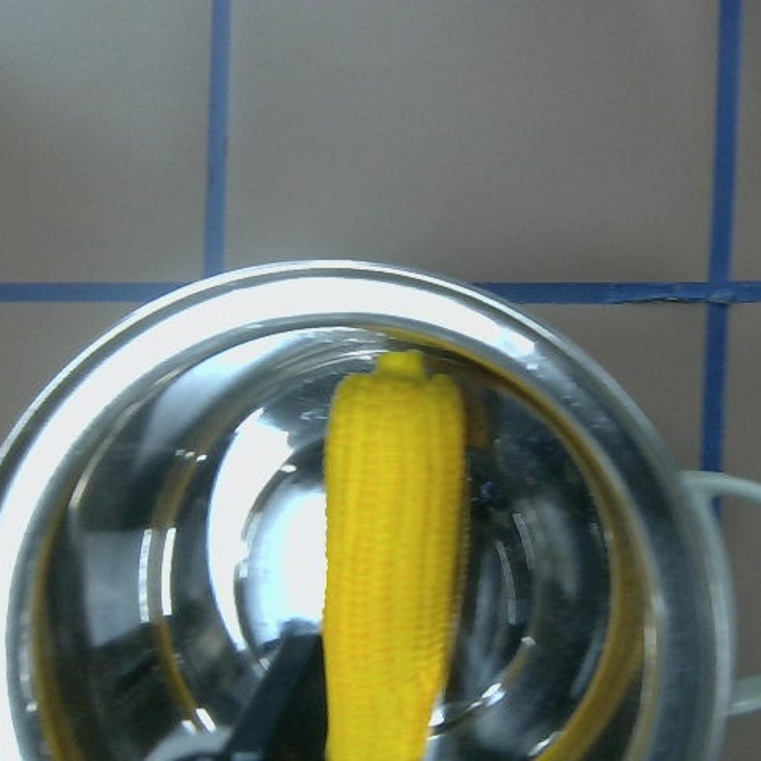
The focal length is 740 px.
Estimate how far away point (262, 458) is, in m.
0.314
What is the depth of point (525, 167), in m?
0.349
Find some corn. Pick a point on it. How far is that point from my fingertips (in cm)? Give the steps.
Where the fingertips would meet: pixel (544, 647), depth ≈ 16.0 cm
Corn: pixel (397, 427), depth ≈ 25.8 cm
Forward = object depth − fingertip depth = 25.8 − 16.0 = 9.8 cm
Right of the fingertips ≈ -4.4 cm
Down from the fingertips ≈ -4.2 cm
Total distance = √(forward² + right² + down²) = √(9.8² + (-4.4)² + (-4.2)²) = 11.5 cm
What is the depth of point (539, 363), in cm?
22.1
